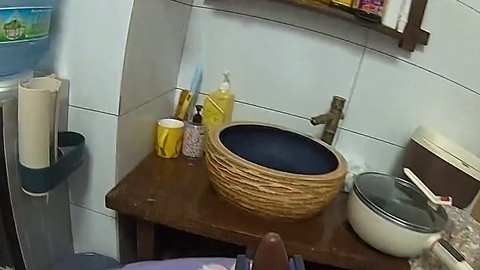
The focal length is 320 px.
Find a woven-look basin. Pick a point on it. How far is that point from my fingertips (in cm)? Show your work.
Where the fingertips would meet: at (267, 265), depth ≈ 13.1 cm
Woven-look basin: at (272, 171), depth ≈ 69.5 cm
Ahead = object depth − fingertip depth = 69.5 − 13.1 = 56.4 cm
Right of the fingertips ≈ 1.0 cm
Down from the fingertips ≈ -6.0 cm
Total distance = √(ahead² + right² + down²) = √(56.4² + 1.0² + (-6.0)²) = 56.7 cm
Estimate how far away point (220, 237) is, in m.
0.723
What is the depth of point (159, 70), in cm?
85.4
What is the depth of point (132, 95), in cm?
72.9
